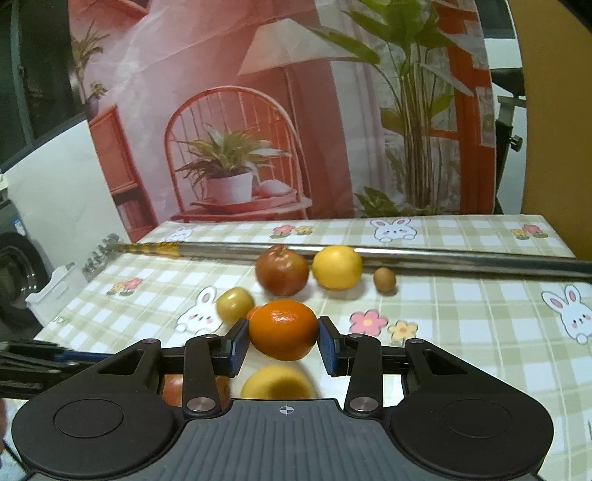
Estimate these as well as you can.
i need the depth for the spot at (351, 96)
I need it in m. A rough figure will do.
0.53 m.
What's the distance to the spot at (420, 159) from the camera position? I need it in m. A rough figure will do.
0.56 m.
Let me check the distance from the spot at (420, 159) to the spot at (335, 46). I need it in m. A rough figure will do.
0.33 m.
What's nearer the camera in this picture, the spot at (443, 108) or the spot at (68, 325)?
The spot at (68, 325).
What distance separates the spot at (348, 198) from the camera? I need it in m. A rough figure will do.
0.68 m.
